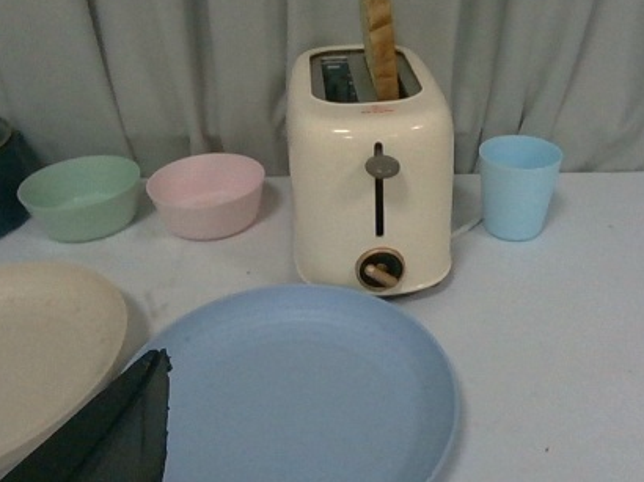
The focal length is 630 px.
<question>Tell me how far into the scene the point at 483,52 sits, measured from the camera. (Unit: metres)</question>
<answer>Looks like 0.625 m.</answer>
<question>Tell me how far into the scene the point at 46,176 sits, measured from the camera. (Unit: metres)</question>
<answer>Looks like 0.662 m.</answer>
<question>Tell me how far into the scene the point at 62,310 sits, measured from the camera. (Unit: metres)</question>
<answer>Looks like 0.533 m.</answer>
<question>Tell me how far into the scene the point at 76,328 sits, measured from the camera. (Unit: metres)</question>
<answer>Looks like 0.512 m.</answer>
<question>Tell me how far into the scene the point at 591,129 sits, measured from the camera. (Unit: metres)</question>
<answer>Looks like 0.666 m.</answer>
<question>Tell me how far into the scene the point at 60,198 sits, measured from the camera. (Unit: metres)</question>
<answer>Looks like 0.670 m.</answer>
